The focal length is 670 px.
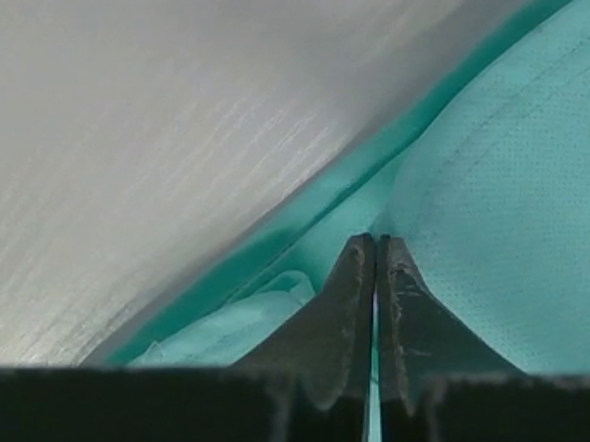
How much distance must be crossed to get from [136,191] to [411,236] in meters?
0.079

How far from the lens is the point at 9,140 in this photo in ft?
0.639

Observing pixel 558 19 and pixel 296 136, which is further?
pixel 296 136

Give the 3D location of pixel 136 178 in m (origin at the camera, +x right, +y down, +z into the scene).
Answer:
(-0.044, -0.012, 0.196)

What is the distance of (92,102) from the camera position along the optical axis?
0.188m

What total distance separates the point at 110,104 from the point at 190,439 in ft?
0.542

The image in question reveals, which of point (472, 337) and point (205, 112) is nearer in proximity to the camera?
point (472, 337)

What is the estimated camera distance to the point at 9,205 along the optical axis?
8.02 inches

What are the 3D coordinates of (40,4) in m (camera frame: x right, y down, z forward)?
(-0.065, -0.056, 0.178)

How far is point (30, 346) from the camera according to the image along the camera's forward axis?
225 millimetres

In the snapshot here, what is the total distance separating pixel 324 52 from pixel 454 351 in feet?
0.363

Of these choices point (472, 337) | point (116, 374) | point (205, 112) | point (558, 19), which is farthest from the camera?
point (205, 112)

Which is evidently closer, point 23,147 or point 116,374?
point 116,374

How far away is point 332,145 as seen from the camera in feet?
0.613

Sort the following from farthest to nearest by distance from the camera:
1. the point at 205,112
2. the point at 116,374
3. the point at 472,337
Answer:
the point at 205,112, the point at 472,337, the point at 116,374

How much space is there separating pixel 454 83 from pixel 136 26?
0.085 metres

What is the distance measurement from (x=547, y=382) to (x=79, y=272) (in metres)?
0.194

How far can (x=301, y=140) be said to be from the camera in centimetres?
18.7

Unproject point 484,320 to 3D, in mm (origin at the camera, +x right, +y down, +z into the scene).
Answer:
(58, 30, 202)

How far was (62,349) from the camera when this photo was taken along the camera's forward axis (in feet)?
0.737

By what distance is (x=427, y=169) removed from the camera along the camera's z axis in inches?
7.11

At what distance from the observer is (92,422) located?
0.035m
